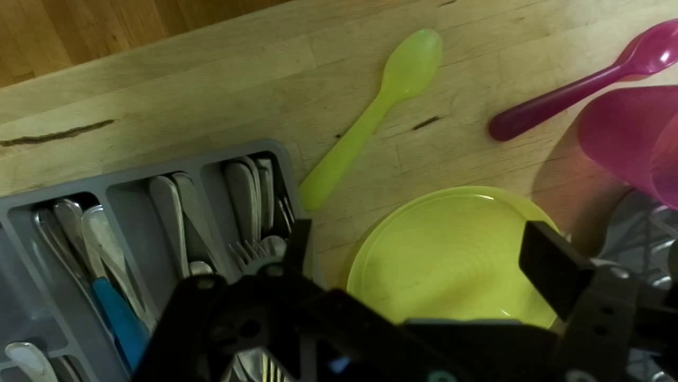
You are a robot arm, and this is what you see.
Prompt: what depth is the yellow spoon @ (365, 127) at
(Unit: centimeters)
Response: 28.9 centimeters.

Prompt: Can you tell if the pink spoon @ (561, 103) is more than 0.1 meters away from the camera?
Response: Yes.

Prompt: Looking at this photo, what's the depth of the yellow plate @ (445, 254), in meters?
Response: 0.331 meters.

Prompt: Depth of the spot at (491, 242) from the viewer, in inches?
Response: 13.0 inches.

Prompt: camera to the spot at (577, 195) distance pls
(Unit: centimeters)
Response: 32.0 centimeters.

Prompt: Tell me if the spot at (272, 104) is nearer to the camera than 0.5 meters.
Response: Yes.

